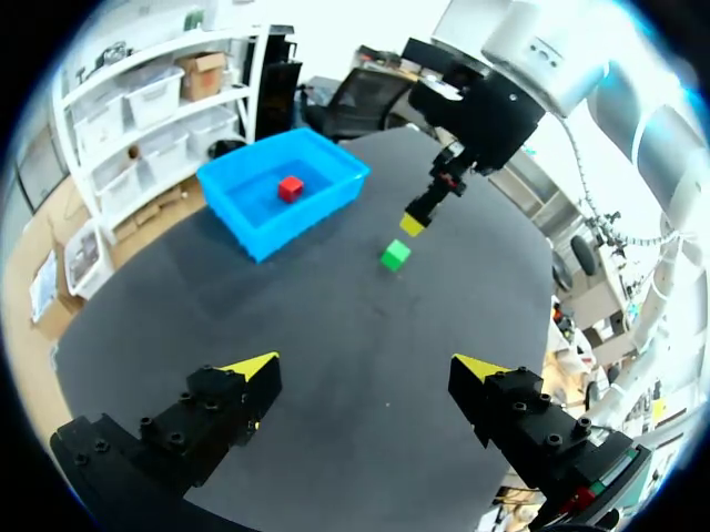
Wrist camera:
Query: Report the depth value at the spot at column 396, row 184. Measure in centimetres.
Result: It's 49.0cm away.
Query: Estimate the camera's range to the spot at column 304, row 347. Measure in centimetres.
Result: 25.8cm.
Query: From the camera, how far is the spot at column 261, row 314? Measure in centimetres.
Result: 26.0cm.
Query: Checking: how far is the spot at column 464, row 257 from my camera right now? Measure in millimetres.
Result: Close to 436mm.
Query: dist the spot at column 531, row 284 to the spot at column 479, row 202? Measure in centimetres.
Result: The distance is about 27.0cm.
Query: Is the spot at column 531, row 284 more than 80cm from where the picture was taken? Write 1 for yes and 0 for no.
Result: 0
